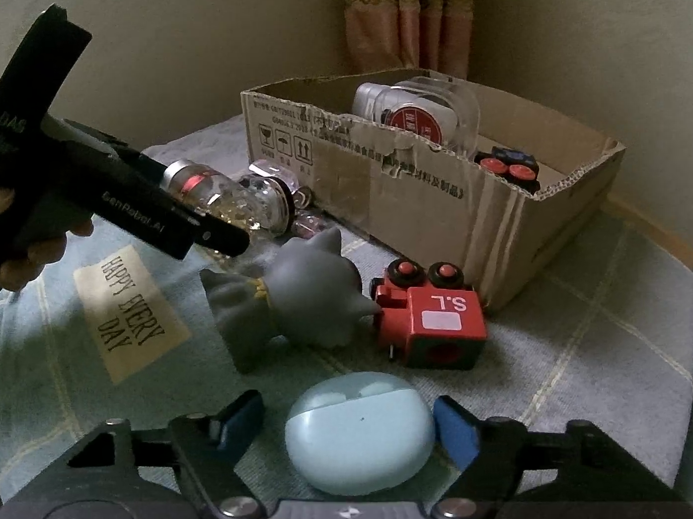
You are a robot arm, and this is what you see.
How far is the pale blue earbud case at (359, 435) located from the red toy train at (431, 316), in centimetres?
I'd say 7 cm.
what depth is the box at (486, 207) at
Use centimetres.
Somewhere near 16 cm.
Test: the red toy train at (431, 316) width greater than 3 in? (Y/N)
N
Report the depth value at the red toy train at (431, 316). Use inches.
It's roughly 6 in from the lens.
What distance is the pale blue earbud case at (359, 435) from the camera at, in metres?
Around 0.12 m.
